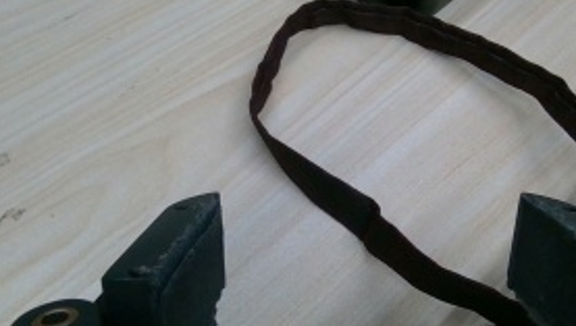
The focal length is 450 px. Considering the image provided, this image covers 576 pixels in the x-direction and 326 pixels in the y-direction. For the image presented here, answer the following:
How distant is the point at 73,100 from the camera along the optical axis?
0.20 metres

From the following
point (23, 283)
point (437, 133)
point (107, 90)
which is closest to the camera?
point (23, 283)

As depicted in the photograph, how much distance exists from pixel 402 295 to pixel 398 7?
131 mm

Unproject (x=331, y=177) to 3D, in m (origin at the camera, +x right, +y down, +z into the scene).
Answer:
(0.016, 0.005, 0.162)

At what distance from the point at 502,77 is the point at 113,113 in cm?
16.5

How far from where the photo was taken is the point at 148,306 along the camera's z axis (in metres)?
0.07

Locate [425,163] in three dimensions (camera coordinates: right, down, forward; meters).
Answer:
(0.054, 0.000, 0.172)

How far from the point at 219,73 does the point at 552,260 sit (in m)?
0.16

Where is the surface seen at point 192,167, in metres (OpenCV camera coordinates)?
(-0.036, 0.002, 0.178)

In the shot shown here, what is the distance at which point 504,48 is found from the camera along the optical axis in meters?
0.19

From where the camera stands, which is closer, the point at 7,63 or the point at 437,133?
the point at 437,133

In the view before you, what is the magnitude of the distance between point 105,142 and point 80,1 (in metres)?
0.09

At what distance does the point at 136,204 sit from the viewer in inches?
6.69

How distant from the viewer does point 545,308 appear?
0.269ft

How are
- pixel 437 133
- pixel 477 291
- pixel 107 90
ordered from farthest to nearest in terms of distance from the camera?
pixel 107 90, pixel 437 133, pixel 477 291

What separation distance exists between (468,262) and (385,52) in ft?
0.34

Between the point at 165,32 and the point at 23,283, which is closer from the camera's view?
the point at 23,283

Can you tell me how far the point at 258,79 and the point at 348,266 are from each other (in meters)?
0.09

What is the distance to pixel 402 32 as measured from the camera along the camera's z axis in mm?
208

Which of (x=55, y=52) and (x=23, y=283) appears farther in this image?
(x=55, y=52)

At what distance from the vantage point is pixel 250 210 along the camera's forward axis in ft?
0.54

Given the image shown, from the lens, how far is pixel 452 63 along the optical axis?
0.654 ft

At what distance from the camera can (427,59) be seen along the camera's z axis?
20.2cm
